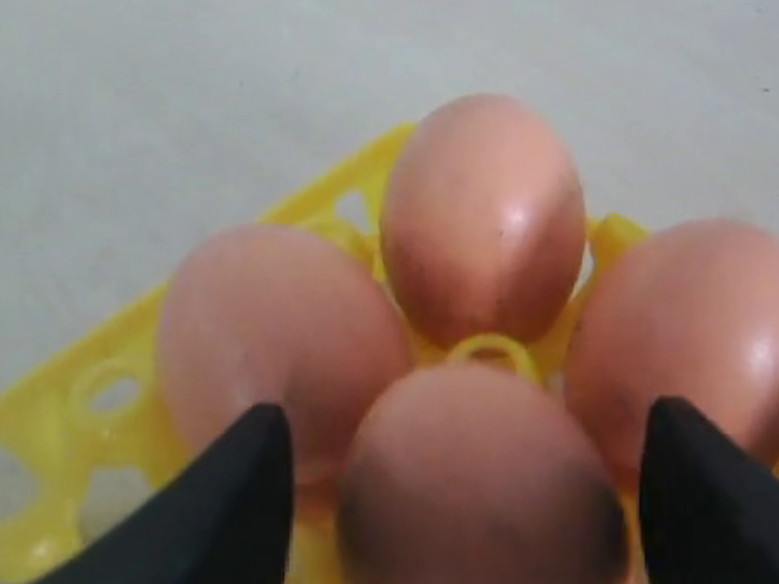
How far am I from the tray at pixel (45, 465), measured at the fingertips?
8.9 centimeters.
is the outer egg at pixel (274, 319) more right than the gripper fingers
No.
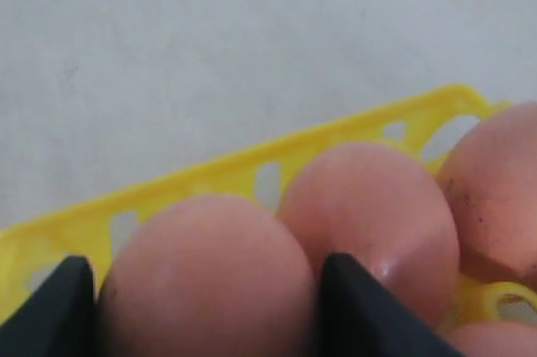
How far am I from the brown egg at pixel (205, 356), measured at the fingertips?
2.6 centimeters.
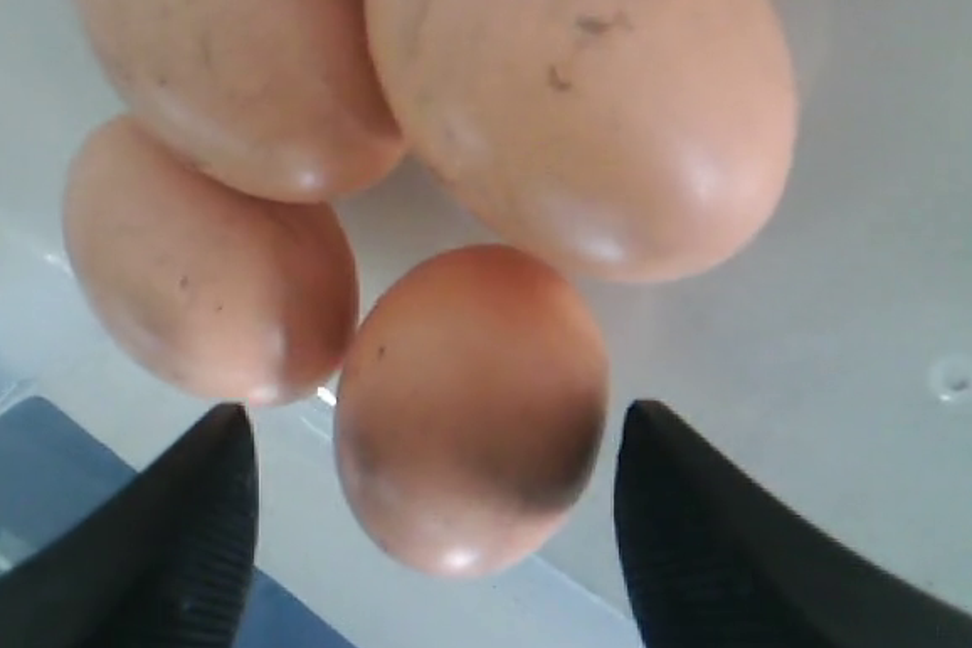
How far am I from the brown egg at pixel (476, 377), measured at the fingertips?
1.7 centimeters.
